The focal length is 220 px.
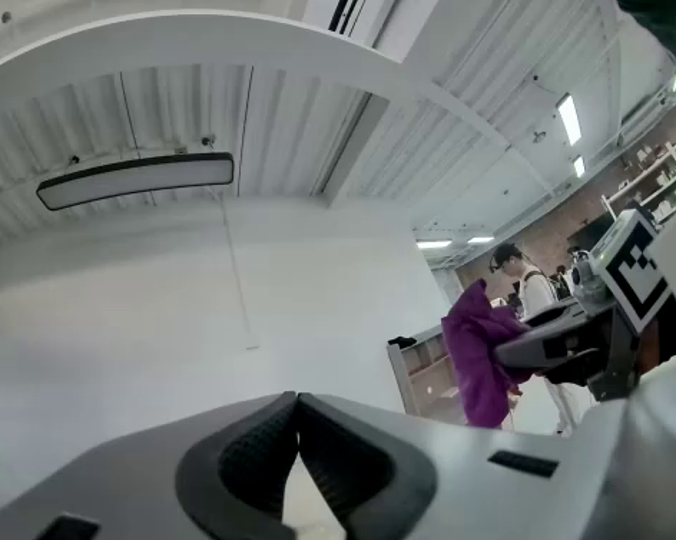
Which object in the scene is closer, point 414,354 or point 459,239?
point 414,354

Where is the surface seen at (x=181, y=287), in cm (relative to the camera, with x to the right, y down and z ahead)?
(-99.4, 9.6, 115.0)

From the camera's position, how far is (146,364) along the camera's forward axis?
856 mm

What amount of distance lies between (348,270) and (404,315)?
0.639 m

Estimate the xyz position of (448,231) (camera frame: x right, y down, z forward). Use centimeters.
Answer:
(223.8, -78.9, 428.5)

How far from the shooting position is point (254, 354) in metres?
1.182

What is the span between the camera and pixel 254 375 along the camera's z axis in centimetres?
112.3

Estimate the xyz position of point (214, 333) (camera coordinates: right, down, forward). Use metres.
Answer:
(-0.739, 0.379, 1.127)

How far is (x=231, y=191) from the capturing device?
160.6cm

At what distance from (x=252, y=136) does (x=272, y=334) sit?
4.399ft

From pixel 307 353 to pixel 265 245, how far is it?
84.7 centimetres

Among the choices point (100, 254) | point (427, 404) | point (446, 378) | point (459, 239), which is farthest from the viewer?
point (459, 239)

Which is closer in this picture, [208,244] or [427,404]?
[208,244]

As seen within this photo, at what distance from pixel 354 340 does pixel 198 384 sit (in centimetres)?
108.5

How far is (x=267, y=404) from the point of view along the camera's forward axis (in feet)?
0.274

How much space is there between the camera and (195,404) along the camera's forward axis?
894 mm

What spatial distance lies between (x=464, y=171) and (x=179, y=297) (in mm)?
3327

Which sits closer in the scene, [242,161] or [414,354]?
[242,161]

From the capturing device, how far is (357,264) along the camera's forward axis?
1.894 m

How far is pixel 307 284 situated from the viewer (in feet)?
5.177

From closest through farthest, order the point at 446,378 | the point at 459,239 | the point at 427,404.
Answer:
the point at 427,404
the point at 446,378
the point at 459,239

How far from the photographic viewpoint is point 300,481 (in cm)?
65.7

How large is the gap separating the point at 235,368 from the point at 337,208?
1.682 metres
